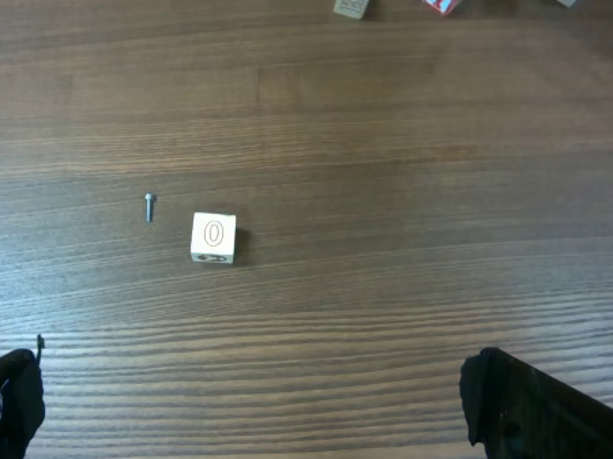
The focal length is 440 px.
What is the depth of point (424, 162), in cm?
38.4
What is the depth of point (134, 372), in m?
0.308
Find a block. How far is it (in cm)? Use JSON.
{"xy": [213, 234], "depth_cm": 31.6}
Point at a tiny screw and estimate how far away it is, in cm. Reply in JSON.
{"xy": [149, 195], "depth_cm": 34.9}
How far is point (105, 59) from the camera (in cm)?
39.7
